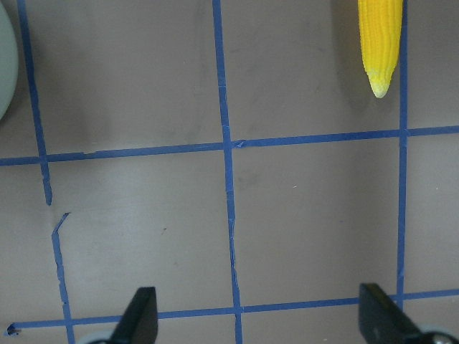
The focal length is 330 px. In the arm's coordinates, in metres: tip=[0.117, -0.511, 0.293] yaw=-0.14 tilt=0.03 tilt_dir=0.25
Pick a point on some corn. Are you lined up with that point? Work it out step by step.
Corn: pixel (380, 16)
Going straight down, the gripper lands at: (235, 195)
Gap right in the picture ≈ 0.171 m
Gap up in the picture ≈ 0.214 m
Picture right, in the arm's axes = (cos(yaw), sin(yaw)) = (cos(-0.14), sin(-0.14)) = (0.990, -0.140)
Picture up, in the arm's axes = (-sin(yaw), cos(yaw)) = (0.140, 0.990)
Move = gap right · picture right + gap up · picture up = 0.171 · (0.990, -0.140) + 0.214 · (0.140, 0.990) = (0.199, 0.188) m
New position = tip + move = (0.117, -0.511) + (0.199, 0.188) = (0.316, -0.323) m
Length of the move = √(0.199² + 0.188²) = 0.274 m
Lined up (within 0.02 m)? 0.274 ≥ 0.02, so no
